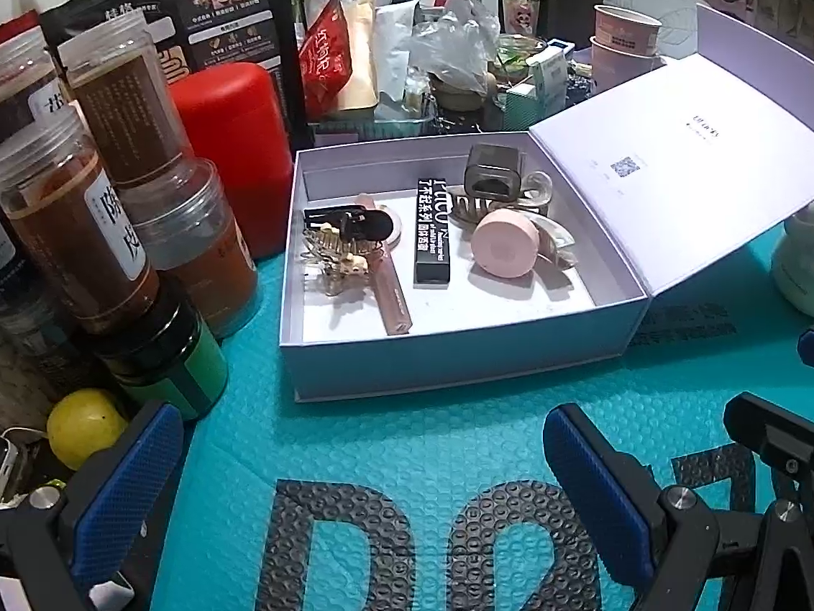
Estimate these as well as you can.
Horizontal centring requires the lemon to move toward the right.
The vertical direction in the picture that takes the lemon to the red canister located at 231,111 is up.
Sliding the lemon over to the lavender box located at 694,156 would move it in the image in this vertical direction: up.
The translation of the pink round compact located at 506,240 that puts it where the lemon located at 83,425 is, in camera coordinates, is 11 inches left, 5 inches down and 3 inches back.
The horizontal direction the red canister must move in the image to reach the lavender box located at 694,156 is right.
